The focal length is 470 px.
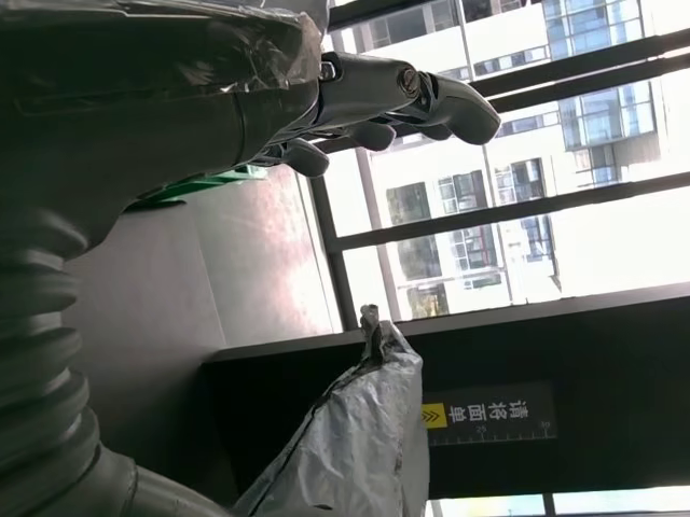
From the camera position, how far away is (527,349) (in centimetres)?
33.5

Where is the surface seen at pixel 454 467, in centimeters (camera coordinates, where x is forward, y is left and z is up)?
(36.4, -8.8, -16.9)

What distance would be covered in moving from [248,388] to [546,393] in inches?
9.79

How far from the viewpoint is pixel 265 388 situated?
40.8 cm

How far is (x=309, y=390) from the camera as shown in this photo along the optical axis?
394 mm

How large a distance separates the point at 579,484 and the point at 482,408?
92mm

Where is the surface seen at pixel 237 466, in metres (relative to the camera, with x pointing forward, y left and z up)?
(0.429, 0.098, -0.192)

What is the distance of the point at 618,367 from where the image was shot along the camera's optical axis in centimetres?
31.8

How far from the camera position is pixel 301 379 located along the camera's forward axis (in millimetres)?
395

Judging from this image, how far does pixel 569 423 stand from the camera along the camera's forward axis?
0.333m

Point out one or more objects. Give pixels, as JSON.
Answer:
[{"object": "parcel", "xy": [362, 442]}]

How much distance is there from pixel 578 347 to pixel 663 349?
0.186 feet

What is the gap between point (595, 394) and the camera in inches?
12.78

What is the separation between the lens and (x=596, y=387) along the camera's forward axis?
1.063 ft

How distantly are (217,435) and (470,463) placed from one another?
0.747 feet
